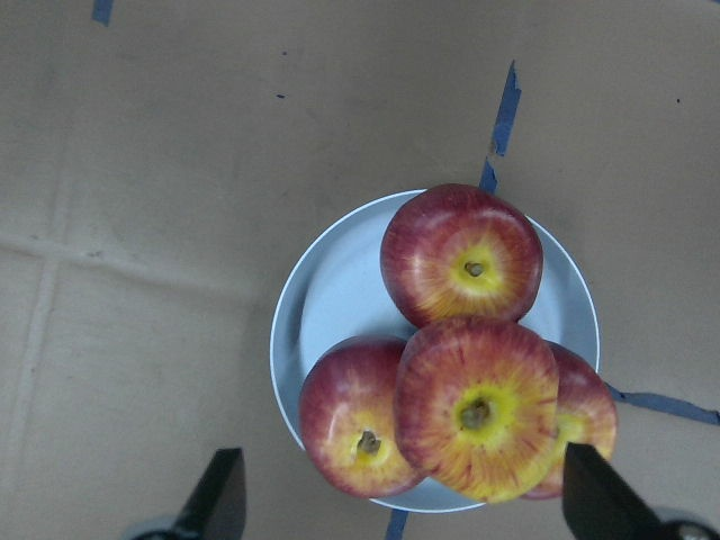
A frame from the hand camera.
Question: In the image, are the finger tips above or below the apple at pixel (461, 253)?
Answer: In the image, the finger tips are below the apple at pixel (461, 253).

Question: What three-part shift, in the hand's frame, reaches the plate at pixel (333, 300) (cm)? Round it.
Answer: Travel 3 centimeters left, 3 centimeters up and 15 centimeters forward.

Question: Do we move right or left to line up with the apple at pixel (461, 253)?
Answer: It's right for the apple at pixel (461, 253).

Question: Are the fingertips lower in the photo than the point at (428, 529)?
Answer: No.

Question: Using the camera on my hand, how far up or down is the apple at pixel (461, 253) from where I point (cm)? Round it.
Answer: It's 6 centimeters up.

